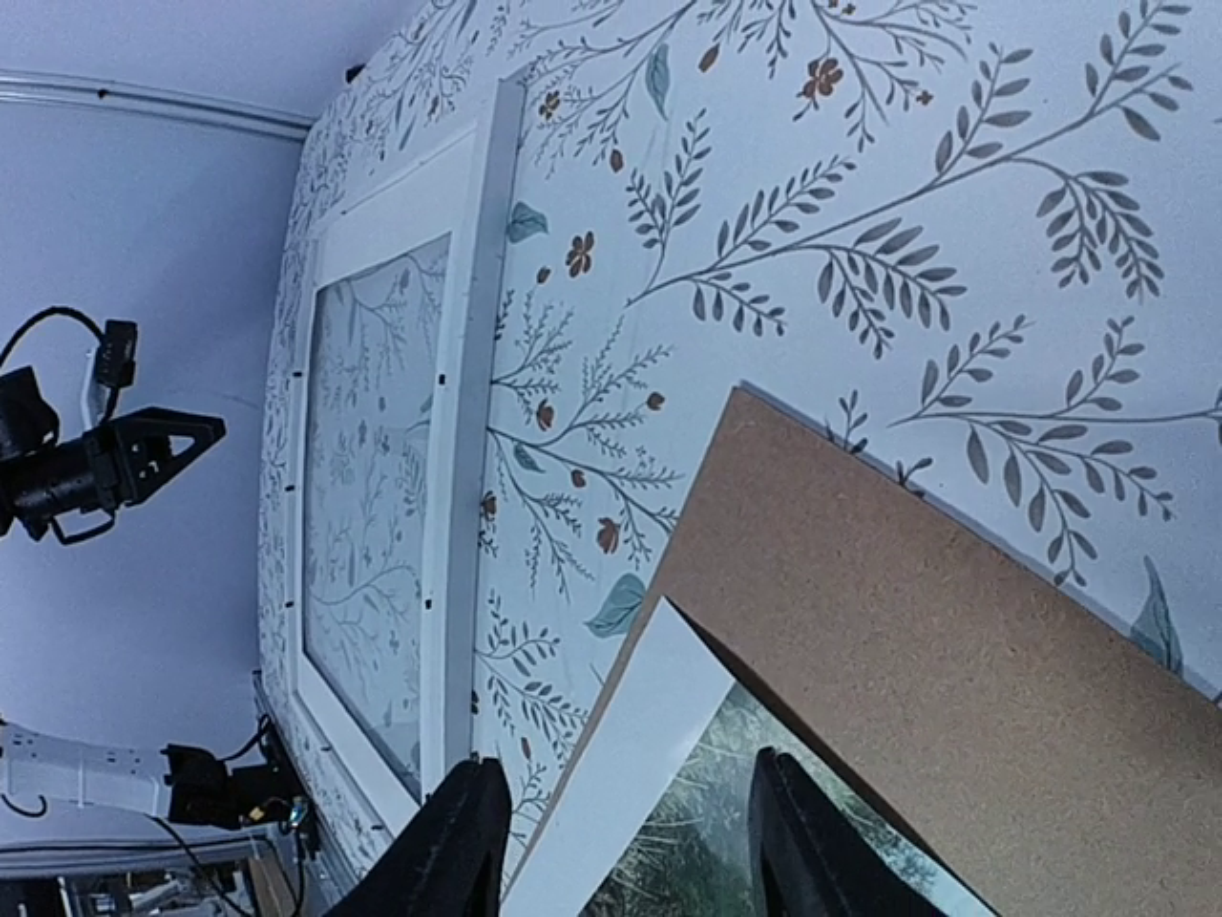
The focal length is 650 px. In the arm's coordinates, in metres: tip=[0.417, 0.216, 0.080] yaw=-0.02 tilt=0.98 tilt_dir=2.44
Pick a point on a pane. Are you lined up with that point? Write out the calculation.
Pane: pixel (379, 316)
Spot straight below the gripper: (853, 693)
Error right in the picture ≈ -0.307 m
Error up in the picture ≈ 0.176 m
Picture right, in the arm's axes = (cos(yaw), sin(yaw)) = (cos(-0.02), sin(-0.02)) = (1.000, -0.020)
Picture up, in the arm's axes = (-sin(yaw), cos(yaw)) = (0.020, 1.000)
Move = error right × picture right + error up × picture up = -0.307 × (1.000, -0.020) + 0.176 × (0.020, 1.000) = (-0.303, 0.182) m
Goal = tip + move = (0.417, 0.216) + (-0.303, 0.182) = (0.114, 0.398) m
Length of the move = √((-0.303)² + 0.182²) = 0.353 m
Lined up (within 0.02 m)? 0.353 ≥ 0.02, so no
